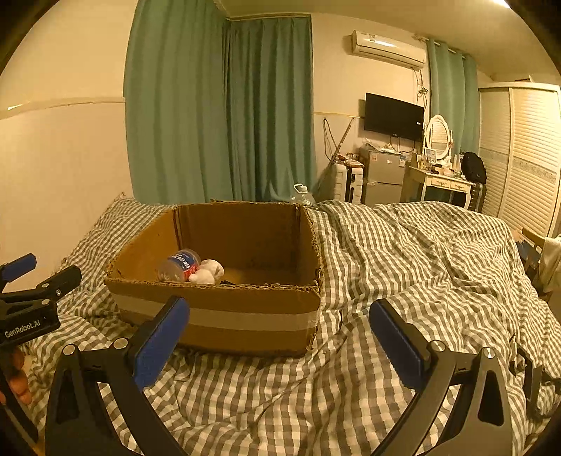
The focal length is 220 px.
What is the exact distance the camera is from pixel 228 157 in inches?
89.88

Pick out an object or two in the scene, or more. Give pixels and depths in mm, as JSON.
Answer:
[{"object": "open cardboard box", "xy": [217, 316], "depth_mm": 219}, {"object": "checked bedspread", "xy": [421, 267], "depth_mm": 405}, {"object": "white soft toy", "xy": [208, 273], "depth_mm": 377}, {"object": "plastic bottle", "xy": [179, 269], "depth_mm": 346}]

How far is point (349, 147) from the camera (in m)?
2.138

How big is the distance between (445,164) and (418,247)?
2.189 m

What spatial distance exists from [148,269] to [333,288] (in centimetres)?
32.9

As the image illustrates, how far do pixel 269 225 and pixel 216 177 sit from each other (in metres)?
1.708

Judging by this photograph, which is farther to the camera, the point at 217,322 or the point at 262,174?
the point at 262,174

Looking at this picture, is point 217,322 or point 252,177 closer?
point 217,322

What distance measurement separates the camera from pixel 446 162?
6.039 feet

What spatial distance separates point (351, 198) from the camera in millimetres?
1946

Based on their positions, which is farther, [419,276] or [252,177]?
[252,177]

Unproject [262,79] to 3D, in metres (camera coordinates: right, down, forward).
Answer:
(-0.191, -1.710, 1.918)

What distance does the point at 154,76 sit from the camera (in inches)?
32.89

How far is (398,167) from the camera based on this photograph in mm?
1817

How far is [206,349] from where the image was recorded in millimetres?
262

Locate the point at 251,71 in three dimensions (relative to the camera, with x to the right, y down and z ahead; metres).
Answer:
(-0.321, -1.837, 1.903)

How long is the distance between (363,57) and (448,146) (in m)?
1.427

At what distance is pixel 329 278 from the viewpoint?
39.6cm
